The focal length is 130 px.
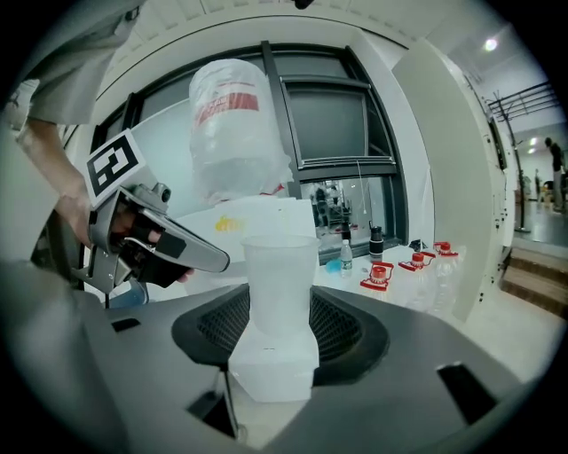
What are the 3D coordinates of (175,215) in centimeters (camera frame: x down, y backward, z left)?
(-5.8, -91.9, 88.0)

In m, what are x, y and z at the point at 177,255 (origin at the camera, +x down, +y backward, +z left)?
(0.032, -0.107, 0.102)

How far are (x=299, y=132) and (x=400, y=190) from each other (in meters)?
0.951

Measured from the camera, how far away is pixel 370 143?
1048 millimetres

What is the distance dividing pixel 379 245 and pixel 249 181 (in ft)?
2.774

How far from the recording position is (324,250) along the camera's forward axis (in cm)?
110.7

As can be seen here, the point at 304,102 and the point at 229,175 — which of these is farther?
the point at 304,102

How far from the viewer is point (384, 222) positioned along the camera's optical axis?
1.122 meters

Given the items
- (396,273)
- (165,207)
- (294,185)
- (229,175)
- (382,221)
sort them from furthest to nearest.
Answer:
(382,221), (294,185), (396,273), (229,175), (165,207)

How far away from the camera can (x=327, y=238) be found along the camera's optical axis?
1.283 m

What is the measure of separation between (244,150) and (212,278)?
28.5cm

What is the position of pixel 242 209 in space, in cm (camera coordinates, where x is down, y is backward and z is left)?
(-2.3, -22.7, 7.1)

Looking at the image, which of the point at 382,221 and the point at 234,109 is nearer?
the point at 234,109

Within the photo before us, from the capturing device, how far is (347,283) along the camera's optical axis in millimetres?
651

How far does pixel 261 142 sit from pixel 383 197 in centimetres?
127.5

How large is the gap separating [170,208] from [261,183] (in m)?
1.050

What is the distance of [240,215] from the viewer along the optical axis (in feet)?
0.746

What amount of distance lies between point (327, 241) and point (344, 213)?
13.40 inches

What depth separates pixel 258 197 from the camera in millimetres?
339

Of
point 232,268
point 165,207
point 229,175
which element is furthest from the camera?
point 229,175

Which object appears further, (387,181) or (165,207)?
(387,181)

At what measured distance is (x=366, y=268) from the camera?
737 millimetres

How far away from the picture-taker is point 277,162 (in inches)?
13.01
